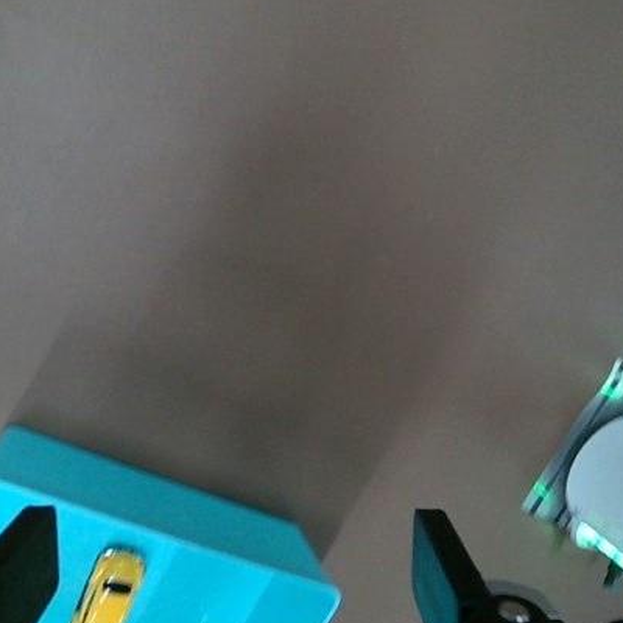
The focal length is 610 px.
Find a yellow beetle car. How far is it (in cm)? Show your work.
Position in the image: (106, 597)
Edge pixels: (83, 592), (130, 609)
Size in the image = sqrt((130 - 83)^2 + (609 - 592)^2) = 50 px
Physical size ≈ 4.6 cm
Depth = focal length * physical size / size in the image = 610 * 4.6 / 50 = 56.1 cm
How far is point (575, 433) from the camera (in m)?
0.657
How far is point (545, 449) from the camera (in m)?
0.654
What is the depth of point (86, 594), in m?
0.556
